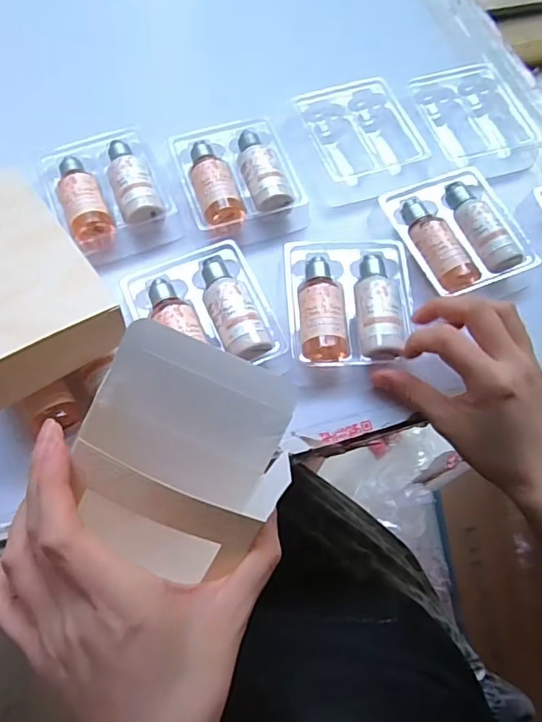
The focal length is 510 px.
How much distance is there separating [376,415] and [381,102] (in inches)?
10.62

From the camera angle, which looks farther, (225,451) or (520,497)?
(520,497)

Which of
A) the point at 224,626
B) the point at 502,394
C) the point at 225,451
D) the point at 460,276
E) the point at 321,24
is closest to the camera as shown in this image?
the point at 224,626

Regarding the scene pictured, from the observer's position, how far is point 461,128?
42.6cm

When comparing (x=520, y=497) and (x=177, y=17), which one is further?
(x=177, y=17)

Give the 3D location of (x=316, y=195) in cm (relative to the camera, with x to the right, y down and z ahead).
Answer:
(3.6, -13.2, 40.5)

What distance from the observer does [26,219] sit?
32.4 cm

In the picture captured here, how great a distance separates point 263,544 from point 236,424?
0.057m

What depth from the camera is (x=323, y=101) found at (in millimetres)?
430

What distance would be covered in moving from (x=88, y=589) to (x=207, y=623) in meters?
0.052

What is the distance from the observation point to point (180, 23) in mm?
565

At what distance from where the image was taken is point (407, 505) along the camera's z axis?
0.977 m

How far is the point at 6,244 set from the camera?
1.016 ft

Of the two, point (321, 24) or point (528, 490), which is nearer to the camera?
point (528, 490)

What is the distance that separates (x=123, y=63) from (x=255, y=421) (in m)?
0.487

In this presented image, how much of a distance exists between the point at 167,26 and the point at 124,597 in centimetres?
59.3

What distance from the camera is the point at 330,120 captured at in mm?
425

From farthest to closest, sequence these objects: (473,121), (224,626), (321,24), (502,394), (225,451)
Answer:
(321,24) → (473,121) → (502,394) → (225,451) → (224,626)

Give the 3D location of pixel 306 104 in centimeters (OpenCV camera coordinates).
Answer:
(3.1, -21.8, 43.1)

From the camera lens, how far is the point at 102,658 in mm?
199

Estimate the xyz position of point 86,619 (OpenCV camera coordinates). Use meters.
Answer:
(-0.072, 0.100, 0.201)

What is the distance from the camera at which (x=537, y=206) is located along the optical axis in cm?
38.3

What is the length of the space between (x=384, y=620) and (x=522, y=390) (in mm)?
212
